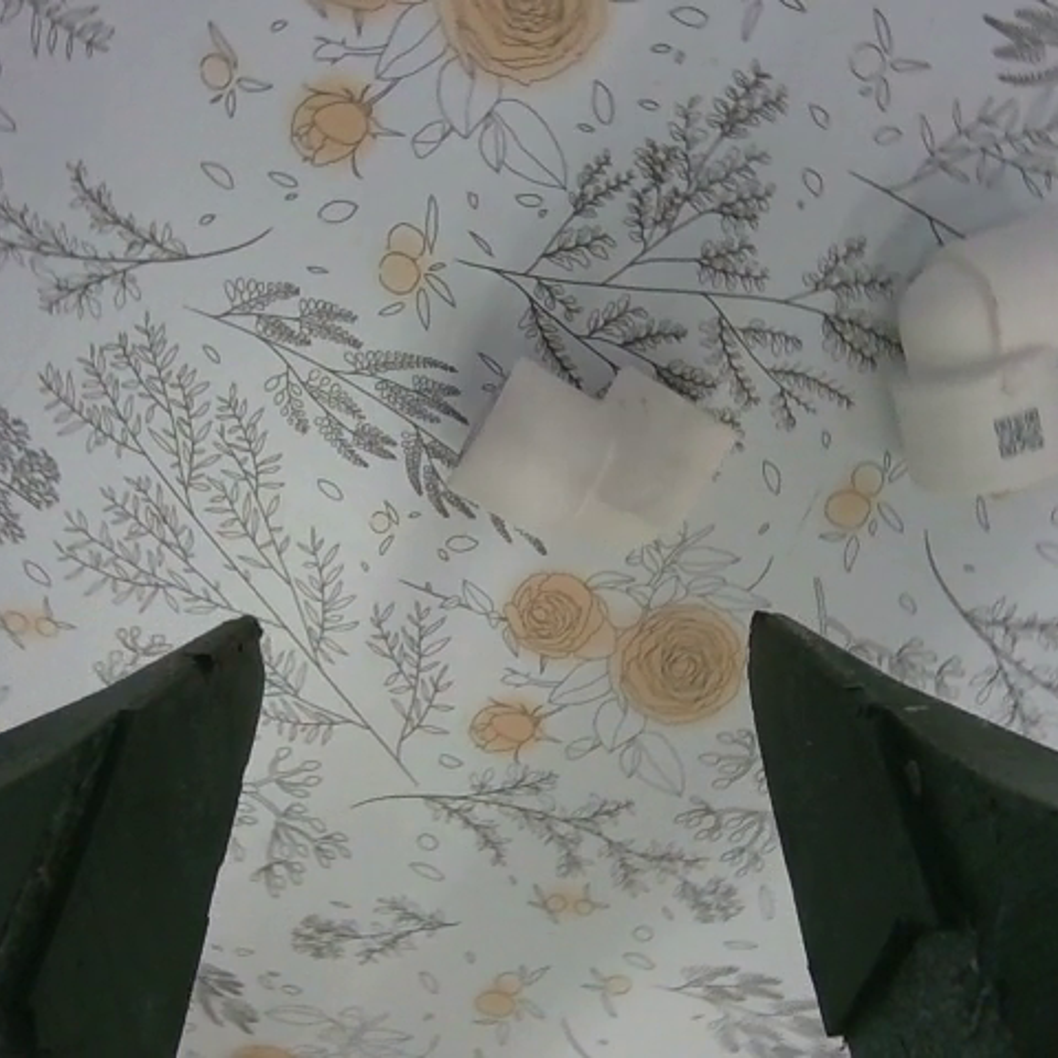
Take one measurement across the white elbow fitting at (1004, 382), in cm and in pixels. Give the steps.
Actual size ≈ 6.3 cm
Edges: (996, 491), (1018, 221)
Size in the image = √((1018 - 996)² + (491 - 221)²) = 271 px
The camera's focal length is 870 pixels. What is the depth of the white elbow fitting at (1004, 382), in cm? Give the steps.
Distance from the camera = focal length × actual size / size in the image = 870 × 6.3 / 271 = 20.2 cm
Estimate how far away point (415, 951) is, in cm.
28.6
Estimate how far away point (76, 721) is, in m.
0.099
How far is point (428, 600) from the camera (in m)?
0.249
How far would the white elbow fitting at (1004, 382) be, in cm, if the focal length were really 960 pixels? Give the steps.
Distance from the camera = focal length × actual size / size in the image = 960 × 6.3 / 271 = 22.3 cm
